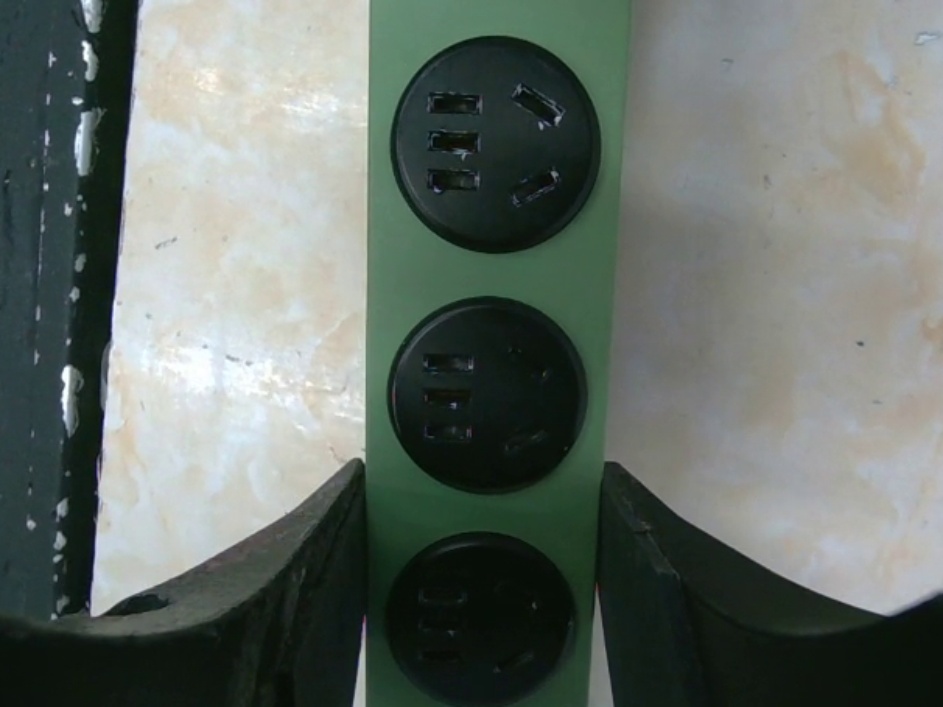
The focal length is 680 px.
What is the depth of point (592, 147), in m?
0.119
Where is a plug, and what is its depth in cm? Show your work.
Pixel: (497, 128)
Edges: (391, 145), (599, 145)
Apparent size = 599 - 391 = 208 px
True size ≈ 3.7 cm
Distance from the camera = focal length × true size / apparent size = 680 × 3.7 / 208 = 12.1 cm
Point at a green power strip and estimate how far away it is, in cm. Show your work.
Pixel: (492, 198)
Edges: (367, 371), (607, 375)
Apparent size = √((607 - 367)² + (375 - 371)²) = 240 px
True size ≈ 4.5 cm
Distance from the camera = focal length × true size / apparent size = 680 × 4.5 / 240 = 12.8 cm
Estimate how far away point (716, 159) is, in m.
0.159
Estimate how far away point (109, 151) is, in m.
0.157
